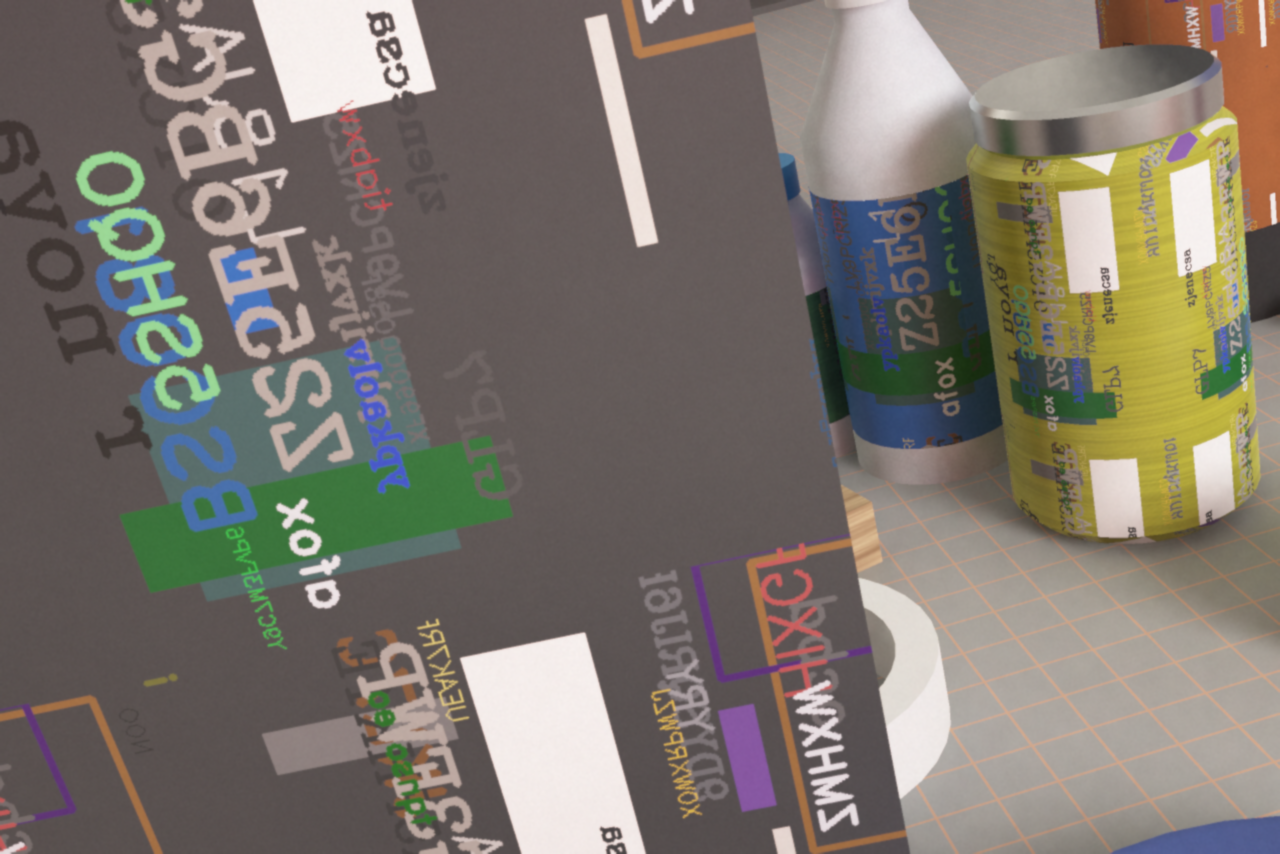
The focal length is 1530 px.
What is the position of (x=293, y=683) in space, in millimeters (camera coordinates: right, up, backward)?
(-67, -50, -296)

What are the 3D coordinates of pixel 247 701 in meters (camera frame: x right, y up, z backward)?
(-0.076, -0.053, -0.298)

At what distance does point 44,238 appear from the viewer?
0.260 metres

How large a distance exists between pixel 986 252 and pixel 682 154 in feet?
0.836

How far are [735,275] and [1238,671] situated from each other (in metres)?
0.243

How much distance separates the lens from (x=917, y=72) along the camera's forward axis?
52.1 centimetres

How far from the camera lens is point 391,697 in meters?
0.298

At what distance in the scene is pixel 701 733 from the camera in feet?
0.995

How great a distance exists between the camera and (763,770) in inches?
12.09

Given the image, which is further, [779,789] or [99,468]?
[779,789]

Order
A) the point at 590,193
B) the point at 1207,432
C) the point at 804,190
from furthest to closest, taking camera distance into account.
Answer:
the point at 804,190 → the point at 1207,432 → the point at 590,193

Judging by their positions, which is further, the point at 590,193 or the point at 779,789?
the point at 779,789

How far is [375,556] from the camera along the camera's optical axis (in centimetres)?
28.6

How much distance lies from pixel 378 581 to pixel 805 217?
334mm

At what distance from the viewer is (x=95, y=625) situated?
0.953 ft

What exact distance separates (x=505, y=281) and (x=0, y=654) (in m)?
0.123

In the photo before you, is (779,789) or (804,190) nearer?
(779,789)

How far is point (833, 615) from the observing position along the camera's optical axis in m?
0.293

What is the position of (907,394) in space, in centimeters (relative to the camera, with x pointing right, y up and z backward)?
(9.7, 1.2, -55.8)

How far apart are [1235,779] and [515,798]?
196 millimetres

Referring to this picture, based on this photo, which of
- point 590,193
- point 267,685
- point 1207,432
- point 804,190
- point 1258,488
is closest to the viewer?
point 590,193

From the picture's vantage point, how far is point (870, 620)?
0.458 meters

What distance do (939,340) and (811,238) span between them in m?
0.068
